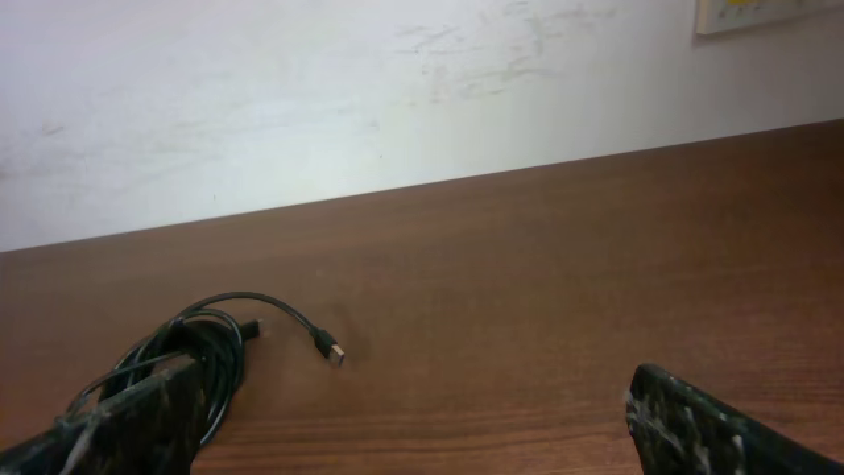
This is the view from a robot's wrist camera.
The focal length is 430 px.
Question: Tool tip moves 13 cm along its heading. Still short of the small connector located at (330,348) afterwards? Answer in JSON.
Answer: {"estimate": true}

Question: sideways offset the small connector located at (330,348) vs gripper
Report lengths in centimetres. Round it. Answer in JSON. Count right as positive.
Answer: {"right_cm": -7}

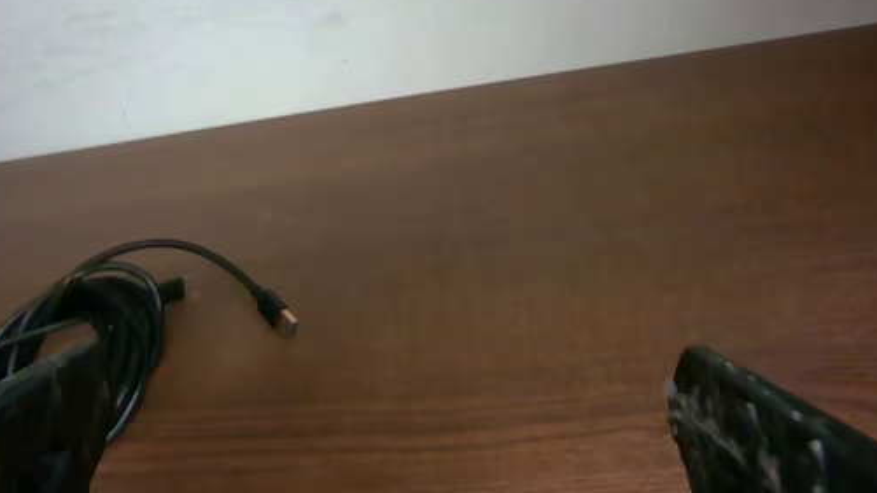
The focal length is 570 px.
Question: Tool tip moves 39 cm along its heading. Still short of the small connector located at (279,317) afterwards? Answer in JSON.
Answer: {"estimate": false}

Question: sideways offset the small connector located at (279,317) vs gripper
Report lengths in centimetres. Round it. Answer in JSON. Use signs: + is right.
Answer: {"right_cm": -7}

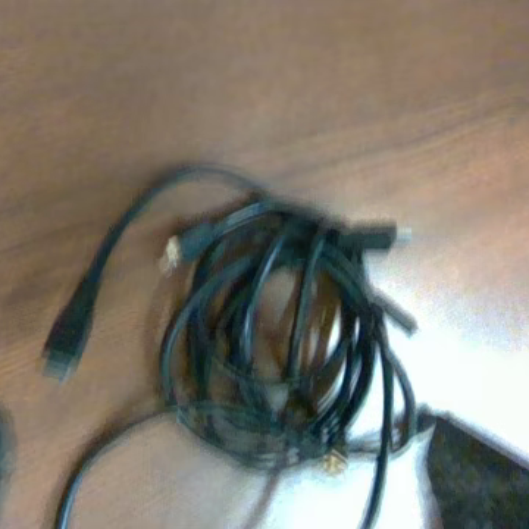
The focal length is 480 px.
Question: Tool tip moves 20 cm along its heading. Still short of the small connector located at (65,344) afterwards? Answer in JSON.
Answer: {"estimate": false}

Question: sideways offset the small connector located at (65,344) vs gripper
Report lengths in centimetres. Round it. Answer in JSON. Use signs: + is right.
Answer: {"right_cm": -7}

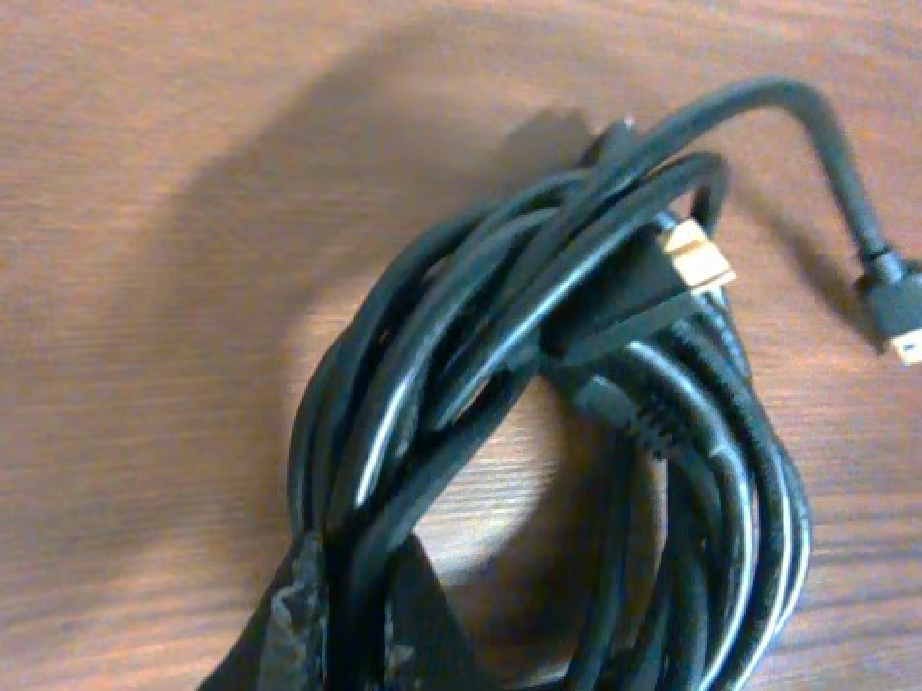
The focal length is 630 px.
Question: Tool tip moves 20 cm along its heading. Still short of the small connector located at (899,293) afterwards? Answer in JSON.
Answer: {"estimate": false}

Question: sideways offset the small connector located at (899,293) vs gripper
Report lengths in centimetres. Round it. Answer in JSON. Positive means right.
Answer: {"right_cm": 15}

